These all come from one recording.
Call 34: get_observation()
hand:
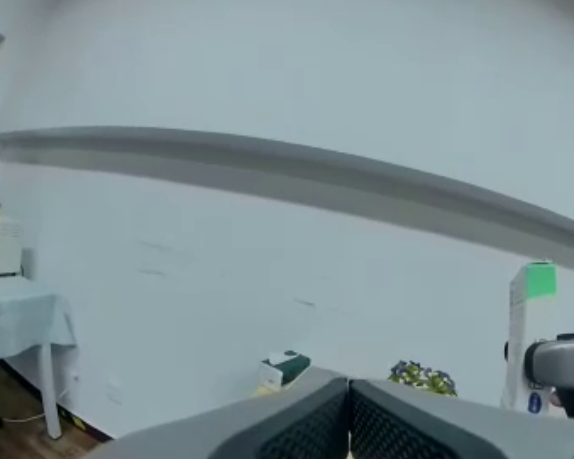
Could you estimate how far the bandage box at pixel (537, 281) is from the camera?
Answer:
10.3 cm
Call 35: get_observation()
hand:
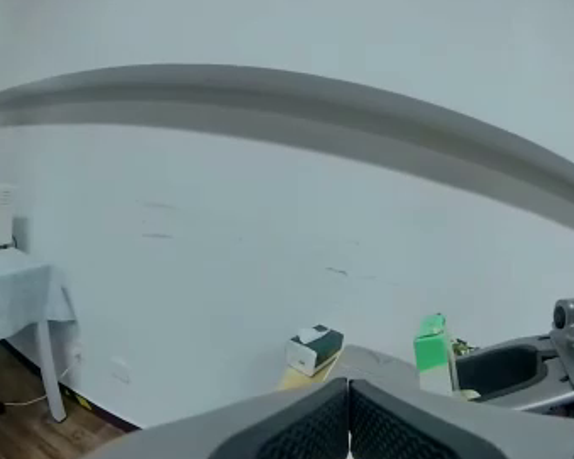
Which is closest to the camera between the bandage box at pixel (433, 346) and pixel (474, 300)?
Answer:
the bandage box at pixel (433, 346)
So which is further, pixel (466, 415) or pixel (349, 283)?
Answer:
pixel (349, 283)
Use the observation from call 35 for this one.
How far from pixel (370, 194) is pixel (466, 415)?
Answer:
71.5 cm
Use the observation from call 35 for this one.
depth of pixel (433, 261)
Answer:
67.9 cm
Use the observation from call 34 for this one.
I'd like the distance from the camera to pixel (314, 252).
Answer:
87.3 cm
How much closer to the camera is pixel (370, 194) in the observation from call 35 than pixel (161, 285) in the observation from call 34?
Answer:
24.6 cm
